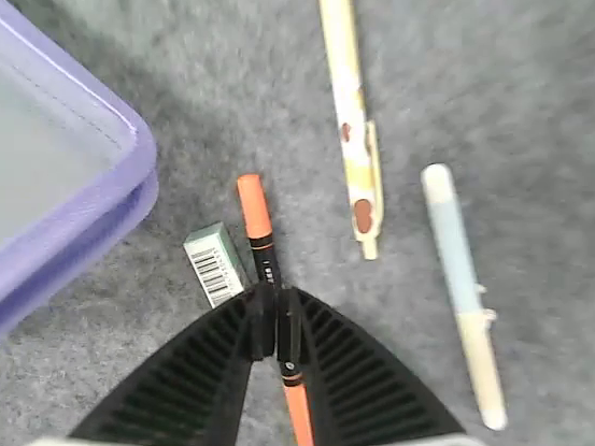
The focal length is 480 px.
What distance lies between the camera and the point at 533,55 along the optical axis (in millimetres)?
199

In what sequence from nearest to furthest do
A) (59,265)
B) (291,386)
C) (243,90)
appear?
(59,265)
(243,90)
(291,386)

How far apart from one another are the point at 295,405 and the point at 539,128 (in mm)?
168

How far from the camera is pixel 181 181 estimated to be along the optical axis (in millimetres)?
208

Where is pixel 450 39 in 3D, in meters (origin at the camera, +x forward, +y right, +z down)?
(0.196, 0.062, -0.075)

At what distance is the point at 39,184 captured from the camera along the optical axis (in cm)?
20.2

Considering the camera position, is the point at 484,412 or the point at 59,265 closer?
the point at 59,265

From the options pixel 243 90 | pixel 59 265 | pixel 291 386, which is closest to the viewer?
pixel 59 265

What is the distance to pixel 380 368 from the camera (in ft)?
0.315

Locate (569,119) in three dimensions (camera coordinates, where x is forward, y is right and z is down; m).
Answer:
(0.208, 0.119, -0.045)

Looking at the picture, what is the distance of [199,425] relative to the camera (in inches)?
3.28

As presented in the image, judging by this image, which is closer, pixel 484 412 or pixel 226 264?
pixel 226 264

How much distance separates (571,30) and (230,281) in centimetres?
17.6

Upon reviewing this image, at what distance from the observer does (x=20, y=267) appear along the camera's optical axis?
131mm

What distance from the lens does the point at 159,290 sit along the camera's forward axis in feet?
0.728

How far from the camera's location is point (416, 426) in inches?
3.20

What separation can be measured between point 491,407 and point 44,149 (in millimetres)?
235

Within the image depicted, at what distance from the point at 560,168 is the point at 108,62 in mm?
197

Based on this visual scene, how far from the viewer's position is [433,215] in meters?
0.214

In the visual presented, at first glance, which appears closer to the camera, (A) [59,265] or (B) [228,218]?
(A) [59,265]

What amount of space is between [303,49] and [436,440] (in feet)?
0.523

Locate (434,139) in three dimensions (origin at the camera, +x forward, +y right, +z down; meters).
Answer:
(0.208, 0.059, -0.036)

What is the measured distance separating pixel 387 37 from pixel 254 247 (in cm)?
10.3
